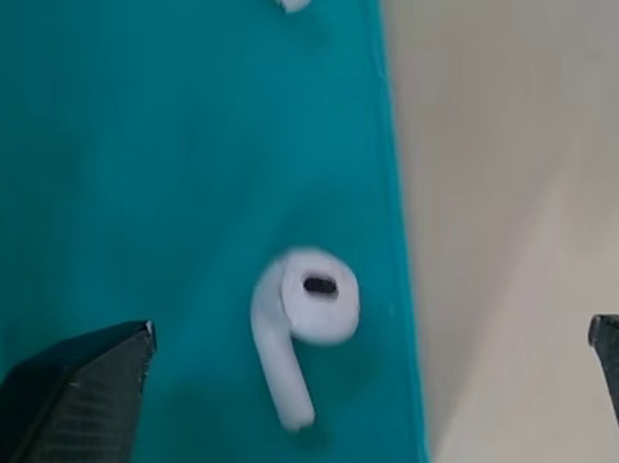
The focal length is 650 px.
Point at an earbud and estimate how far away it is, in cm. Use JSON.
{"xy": [307, 295], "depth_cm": 12.8}
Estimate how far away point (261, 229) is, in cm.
13.9
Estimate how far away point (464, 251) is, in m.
0.146
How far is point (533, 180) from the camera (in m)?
0.150
